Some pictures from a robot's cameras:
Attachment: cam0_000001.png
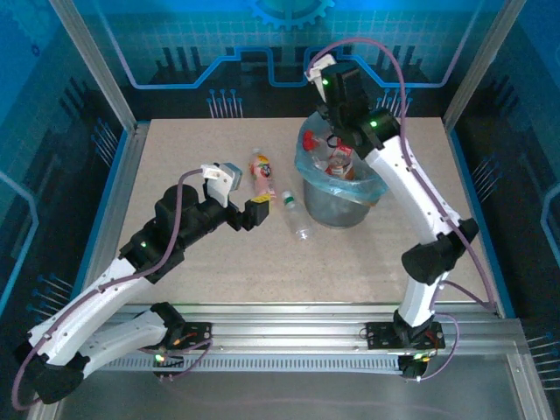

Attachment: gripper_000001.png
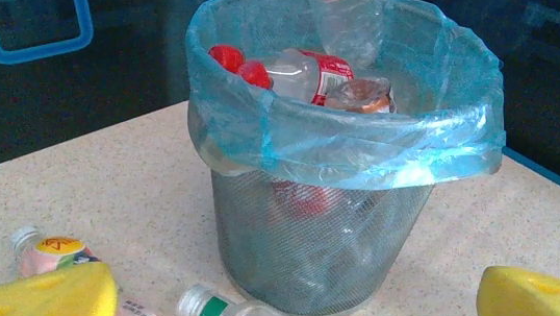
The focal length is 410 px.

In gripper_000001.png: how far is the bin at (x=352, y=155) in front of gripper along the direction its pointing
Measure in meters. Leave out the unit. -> 0.154
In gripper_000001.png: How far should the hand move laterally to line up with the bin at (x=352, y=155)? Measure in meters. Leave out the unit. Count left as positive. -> -0.035
